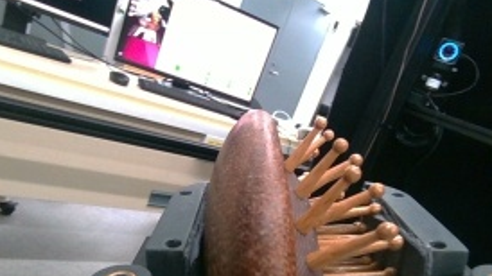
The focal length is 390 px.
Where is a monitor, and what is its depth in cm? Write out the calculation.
Location: (193, 40)
Opposite edges: (126, 14), (265, 62)
Size in pixels = sqrt((265 - 126)^2 + (62 - 14)^2) = 147 px
Actual size: about 59.8 cm
Depth = focal length * actual size / size in pixels = 390 * 59.8 / 147 = 158.7 cm
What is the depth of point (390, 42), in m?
1.23
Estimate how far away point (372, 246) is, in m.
0.09
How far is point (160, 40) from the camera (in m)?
1.52
